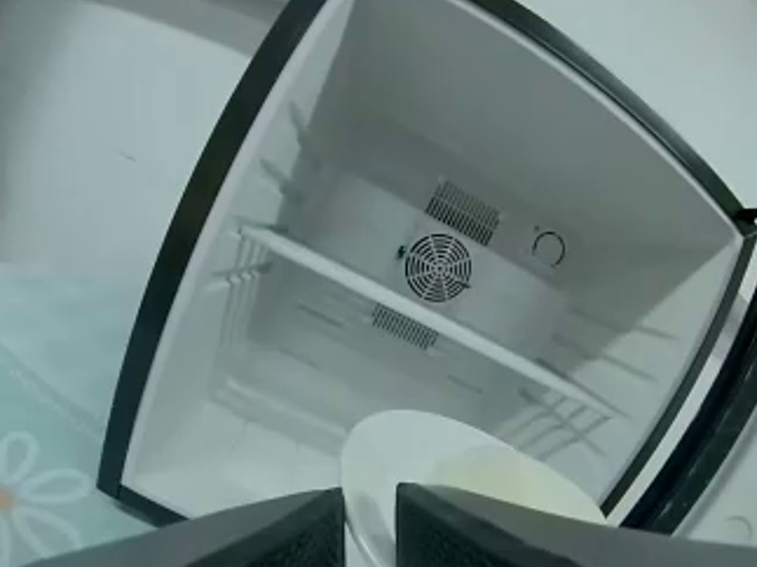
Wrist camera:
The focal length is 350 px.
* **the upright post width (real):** No upright post in this image
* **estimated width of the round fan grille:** 8.2 centimetres
